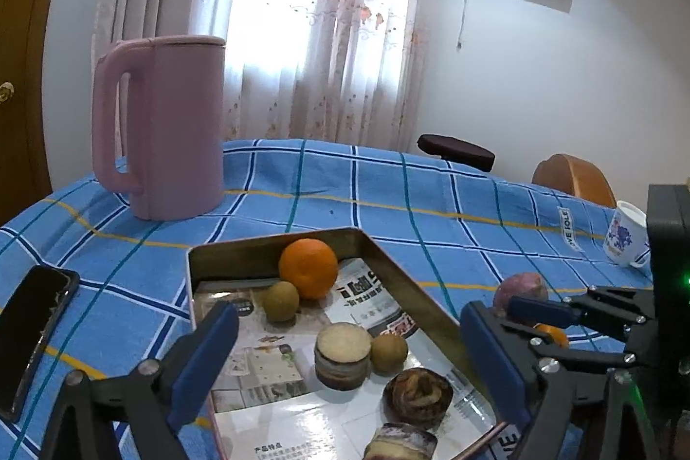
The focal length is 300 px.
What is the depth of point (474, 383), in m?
0.17
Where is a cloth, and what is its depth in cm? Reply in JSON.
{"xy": [463, 229], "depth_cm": 39.2}
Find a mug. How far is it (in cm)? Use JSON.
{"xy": [173, 178], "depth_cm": 29.6}
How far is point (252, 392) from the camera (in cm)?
15.1
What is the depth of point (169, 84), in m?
0.25
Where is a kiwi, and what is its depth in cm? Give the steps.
Pixel: (281, 297)
Opposite edges: (274, 283), (288, 321)
Size in the image = √((288 − 274)² + (321 − 283)²) = 40 px
True size ≈ 2.9 cm
Distance from the camera = focal length × true size ÷ size in the image = 300 × 2.9 ÷ 40 = 21.8 cm
